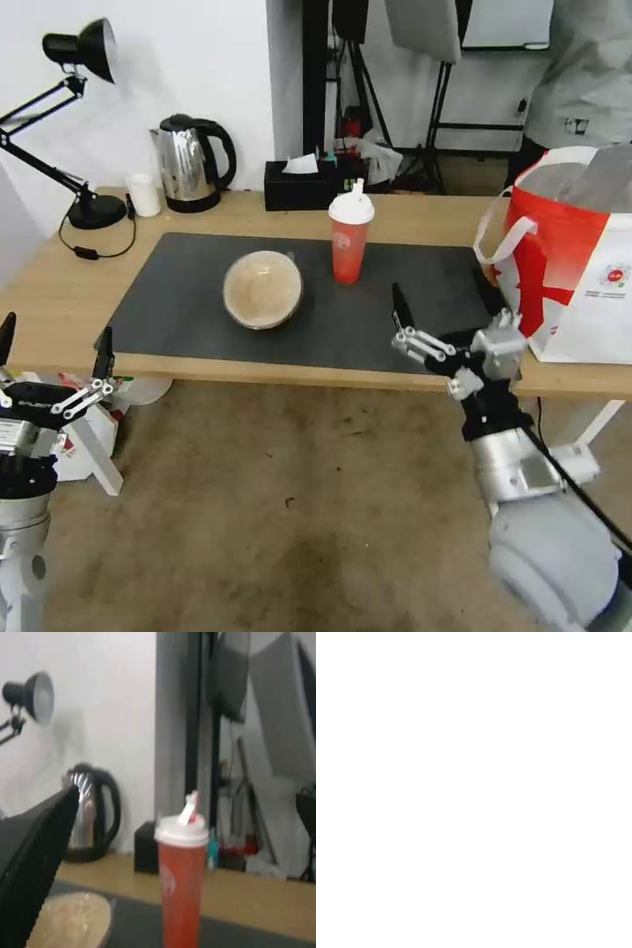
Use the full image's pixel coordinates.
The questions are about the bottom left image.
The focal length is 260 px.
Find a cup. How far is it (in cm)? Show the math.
Position in the image: (182, 890)
Edge pixels: (160, 879), (203, 876)
Size in the image = √((203 - 160)² + (879 - 876)²) = 43 px
True size ≈ 7.0 cm
Distance = focal length × true size / size in the image = 260 × 7.0 / 43 = 42.3 cm
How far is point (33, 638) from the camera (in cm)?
99.0
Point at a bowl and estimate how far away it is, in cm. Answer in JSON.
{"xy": [68, 933], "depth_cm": 45.9}
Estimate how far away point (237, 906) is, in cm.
62.7
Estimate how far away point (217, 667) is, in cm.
70.3
